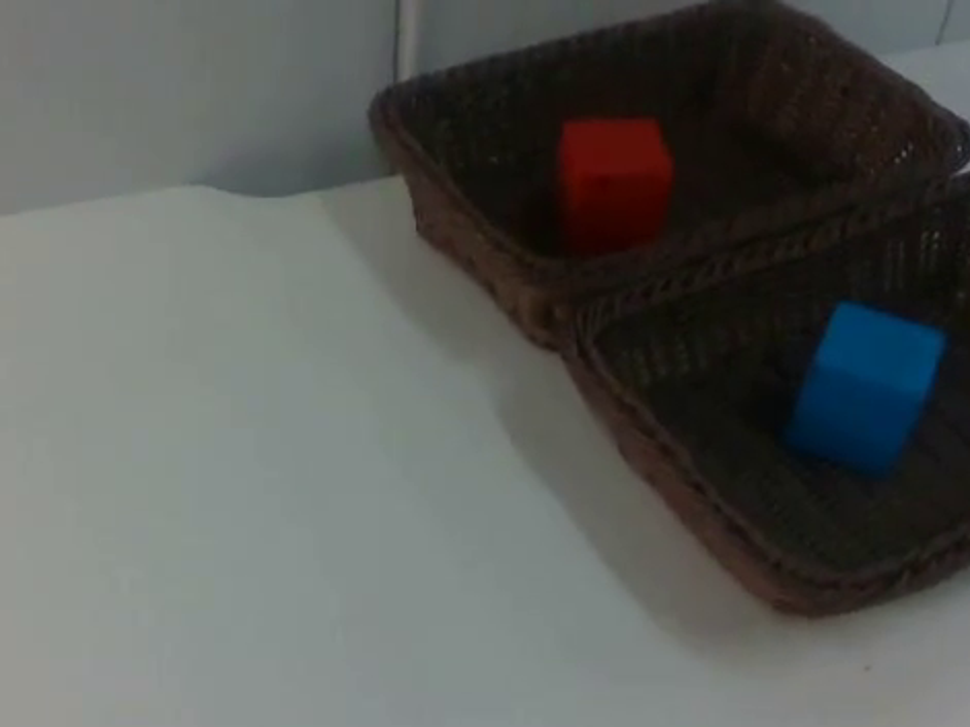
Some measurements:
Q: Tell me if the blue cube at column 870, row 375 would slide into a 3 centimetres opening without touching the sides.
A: no
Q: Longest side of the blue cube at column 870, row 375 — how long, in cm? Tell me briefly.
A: Maybe 7.0 centimetres.
